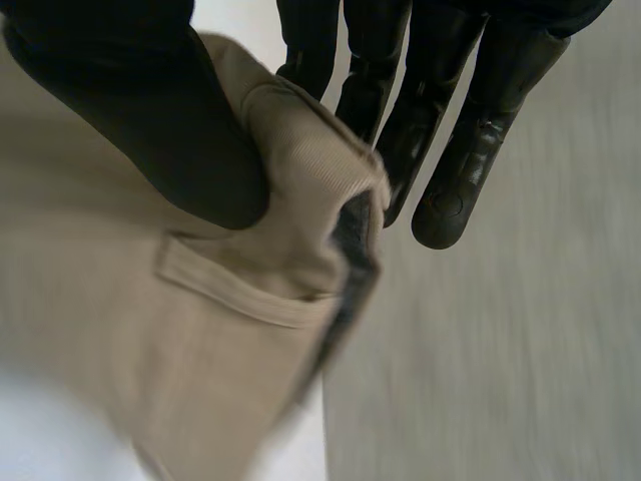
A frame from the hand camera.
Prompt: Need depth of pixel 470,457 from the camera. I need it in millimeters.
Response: around 543 mm

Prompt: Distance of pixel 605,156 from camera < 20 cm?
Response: nope

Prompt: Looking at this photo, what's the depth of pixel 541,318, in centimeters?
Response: around 52.2 cm

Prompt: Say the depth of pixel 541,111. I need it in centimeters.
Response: around 53.8 cm

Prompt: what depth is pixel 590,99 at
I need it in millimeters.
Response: around 517 mm

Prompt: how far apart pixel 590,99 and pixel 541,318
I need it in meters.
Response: around 0.297 m

